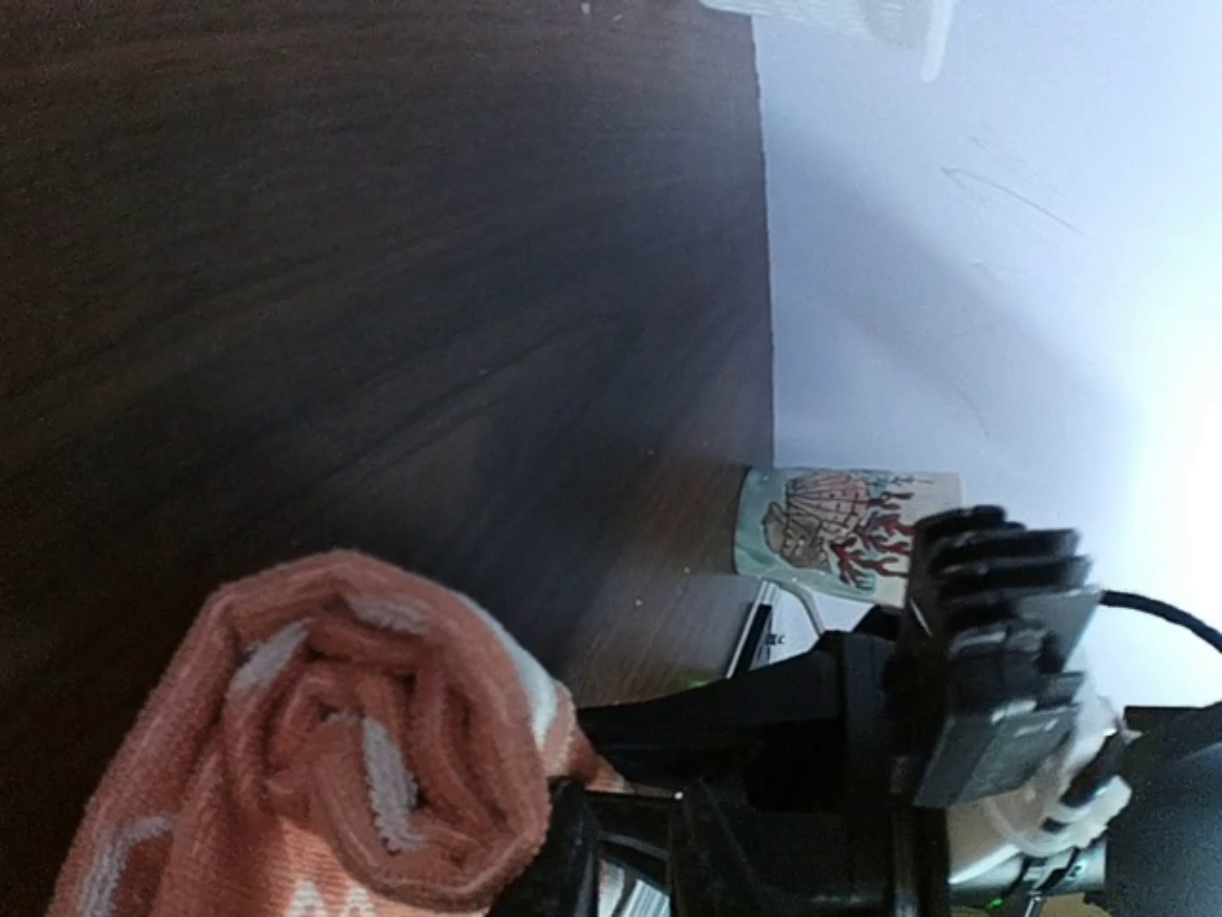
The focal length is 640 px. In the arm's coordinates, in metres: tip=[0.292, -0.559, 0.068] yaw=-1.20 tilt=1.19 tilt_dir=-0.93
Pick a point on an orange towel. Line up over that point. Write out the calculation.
Orange towel: at (346, 746)
Going straight down, the gripper lands at: (359, 720)
Offset right in the picture ≈ -0.028 m
Offset up in the picture ≈ 0.018 m (as if seen from straight overhead; perspective puts the point's pixel below the landing spot)
Picture right, in the arm's axes = (cos(yaw), sin(yaw)) = (cos(-1.20), sin(-1.20)) = (0.362, -0.932)
Picture up, in the arm's axes = (-sin(yaw), cos(yaw)) = (0.932, 0.362)
Move = offset right × picture right + offset up × picture up = -0.028 × (0.362, -0.932) + 0.018 × (0.932, 0.362) = (0.007, 0.033) m
Goal = tip + move = (0.292, -0.559) + (0.007, 0.033) = (0.299, -0.526) m
Length of the move = √(0.007² + 0.033²) = 0.034 m
Already lined up (within 0.02 m)? 0.034 ≥ 0.02, so no
